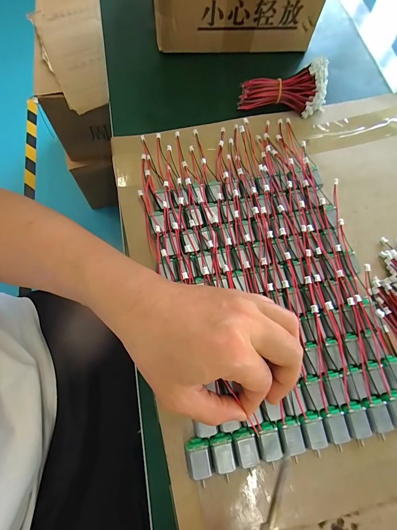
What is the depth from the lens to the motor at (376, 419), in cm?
23.4
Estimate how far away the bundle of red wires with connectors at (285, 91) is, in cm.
33.5
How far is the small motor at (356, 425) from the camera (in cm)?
23.2
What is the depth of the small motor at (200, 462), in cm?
21.9
